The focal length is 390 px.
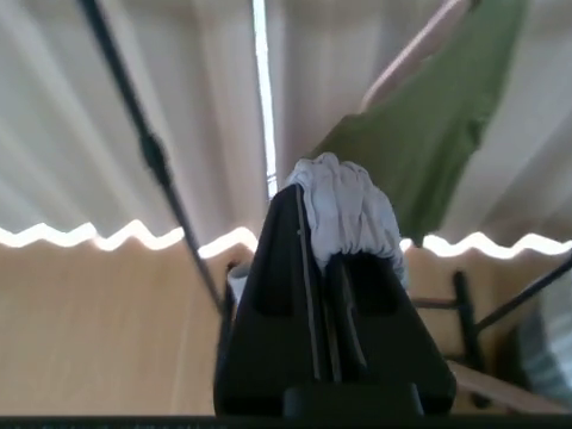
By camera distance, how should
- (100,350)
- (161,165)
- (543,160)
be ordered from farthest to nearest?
(100,350), (543,160), (161,165)

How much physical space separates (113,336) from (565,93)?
1.275 m

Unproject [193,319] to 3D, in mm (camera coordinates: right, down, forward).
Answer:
(-289, 329, 1204)

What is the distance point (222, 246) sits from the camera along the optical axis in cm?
122.9

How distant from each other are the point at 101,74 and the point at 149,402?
89.5 cm

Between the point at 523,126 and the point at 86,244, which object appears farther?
the point at 86,244

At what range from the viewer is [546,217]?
3.404 ft

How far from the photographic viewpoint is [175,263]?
128.1 cm

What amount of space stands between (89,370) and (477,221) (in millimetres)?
1185

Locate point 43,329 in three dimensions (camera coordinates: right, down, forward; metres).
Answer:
(-0.752, 0.356, 1.178)

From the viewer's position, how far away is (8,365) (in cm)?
112.8

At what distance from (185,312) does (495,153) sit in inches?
37.86

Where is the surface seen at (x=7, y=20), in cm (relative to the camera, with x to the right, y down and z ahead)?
(-42.2, -29.4, 57.4)

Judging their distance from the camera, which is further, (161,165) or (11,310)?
(11,310)

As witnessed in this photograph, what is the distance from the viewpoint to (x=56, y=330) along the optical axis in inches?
46.30

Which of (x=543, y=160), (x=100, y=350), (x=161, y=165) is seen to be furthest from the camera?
(x=100, y=350)

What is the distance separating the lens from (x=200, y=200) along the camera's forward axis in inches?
39.81

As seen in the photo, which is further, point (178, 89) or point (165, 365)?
point (165, 365)

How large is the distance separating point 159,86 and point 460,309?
3.457ft

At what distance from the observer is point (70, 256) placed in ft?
4.223

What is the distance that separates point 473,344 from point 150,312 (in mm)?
979

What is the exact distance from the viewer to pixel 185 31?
1.957 feet

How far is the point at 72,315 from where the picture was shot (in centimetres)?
119.8
